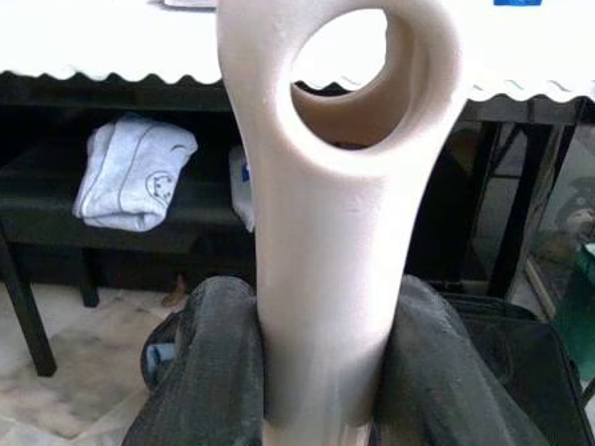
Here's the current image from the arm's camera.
To hide the white garment at 140,155, which half of the photo should you cover, the left or right?
Answer: left
Could the gripper sweep through the whole left half of the photo and hit the white garment at 140,155?
Answer: yes
